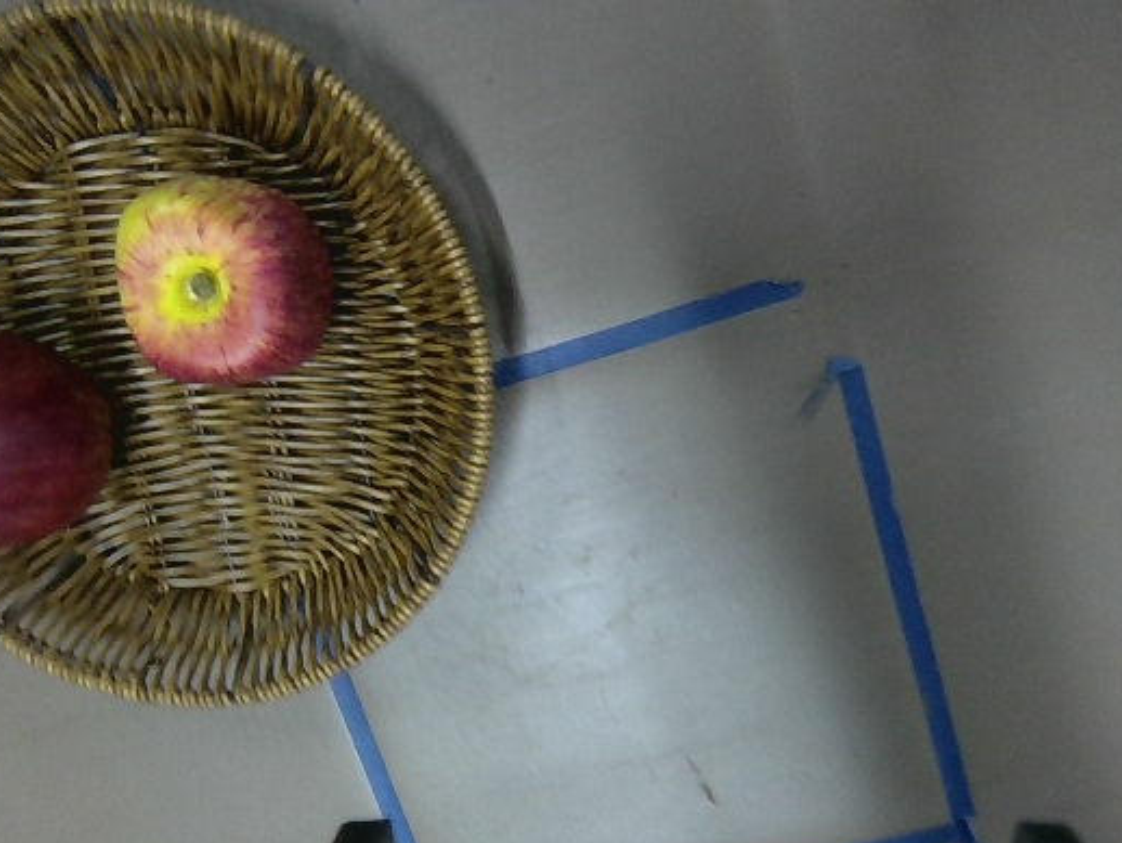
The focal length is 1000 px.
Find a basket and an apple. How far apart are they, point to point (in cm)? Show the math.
Basket: pixel (274, 525), depth ≈ 40.7 cm
Apple: pixel (226, 276), depth ≈ 32.1 cm
Difference in the image plane ≈ 8.1 cm
Depth difference = 40.7 − 32.1 = 8.6 cm
Total distance = √(difference in the image plane² + depth difference²) = √(8.1² + 8.6²) = 11.8 cm
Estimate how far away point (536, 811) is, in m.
0.439
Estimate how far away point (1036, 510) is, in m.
0.391
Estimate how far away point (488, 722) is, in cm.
42.9
